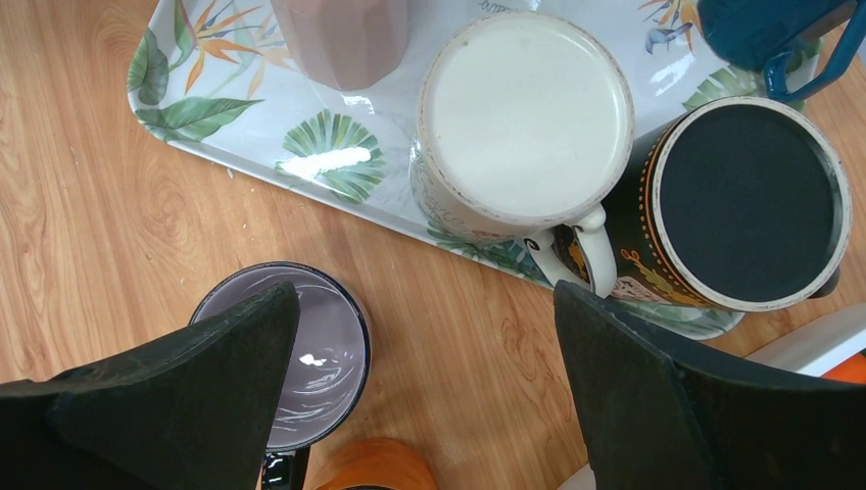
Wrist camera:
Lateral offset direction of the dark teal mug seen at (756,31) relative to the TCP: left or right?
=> right
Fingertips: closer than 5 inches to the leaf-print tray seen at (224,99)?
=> nope
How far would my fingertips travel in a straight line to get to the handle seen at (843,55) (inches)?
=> 12.7 inches, roughly.
